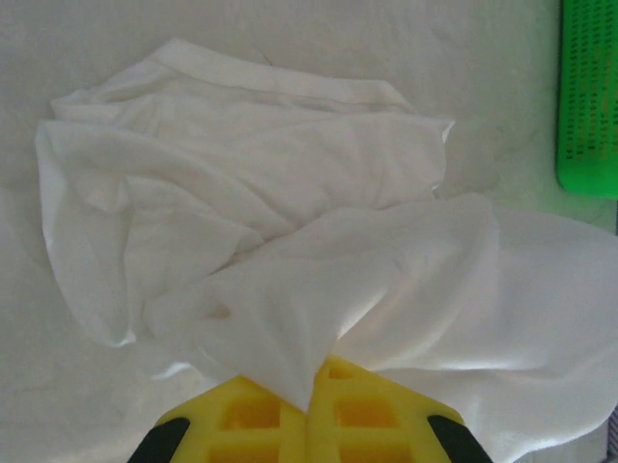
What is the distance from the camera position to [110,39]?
8.14 inches

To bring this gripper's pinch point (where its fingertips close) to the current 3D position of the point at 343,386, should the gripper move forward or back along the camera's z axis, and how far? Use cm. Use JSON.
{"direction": "back", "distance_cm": 1.9}

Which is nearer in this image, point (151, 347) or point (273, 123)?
point (151, 347)

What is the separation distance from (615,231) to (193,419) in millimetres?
700

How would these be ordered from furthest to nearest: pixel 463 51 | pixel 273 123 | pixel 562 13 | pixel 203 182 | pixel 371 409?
pixel 562 13 → pixel 463 51 → pixel 273 123 → pixel 203 182 → pixel 371 409

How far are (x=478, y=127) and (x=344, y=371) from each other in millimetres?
371

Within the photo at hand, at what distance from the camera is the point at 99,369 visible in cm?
20.8

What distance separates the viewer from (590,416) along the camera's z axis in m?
0.18

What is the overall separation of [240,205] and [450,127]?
228 millimetres

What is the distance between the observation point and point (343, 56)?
11.42 inches

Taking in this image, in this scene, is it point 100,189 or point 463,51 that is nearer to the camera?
point 100,189

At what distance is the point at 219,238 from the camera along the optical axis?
0.746 ft

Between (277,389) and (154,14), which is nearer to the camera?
(277,389)

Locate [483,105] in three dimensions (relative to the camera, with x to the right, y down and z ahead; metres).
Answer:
(0.184, -0.130, 0.384)

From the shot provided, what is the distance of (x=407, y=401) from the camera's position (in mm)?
68

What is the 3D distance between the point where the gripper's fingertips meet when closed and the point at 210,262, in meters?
0.14

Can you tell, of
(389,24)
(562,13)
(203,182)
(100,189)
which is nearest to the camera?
(100,189)

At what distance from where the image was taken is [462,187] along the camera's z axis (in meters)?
0.37

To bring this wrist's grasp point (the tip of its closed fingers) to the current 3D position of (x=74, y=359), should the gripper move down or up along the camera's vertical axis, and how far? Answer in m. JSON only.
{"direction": "down", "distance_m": 0.033}

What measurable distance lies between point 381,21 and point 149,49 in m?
0.19

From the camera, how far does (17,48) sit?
186mm

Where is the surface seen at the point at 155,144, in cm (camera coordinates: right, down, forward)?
(-8.3, -5.0, 21.2)

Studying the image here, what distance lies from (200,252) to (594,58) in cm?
47.4

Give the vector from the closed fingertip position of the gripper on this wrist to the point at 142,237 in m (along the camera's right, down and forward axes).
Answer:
(-0.092, -0.032, 0.120)

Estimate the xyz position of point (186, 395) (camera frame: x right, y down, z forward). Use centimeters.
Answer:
(-7.2, 10.1, 23.4)

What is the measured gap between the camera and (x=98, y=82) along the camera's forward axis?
20.4 cm

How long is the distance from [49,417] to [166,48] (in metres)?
0.21
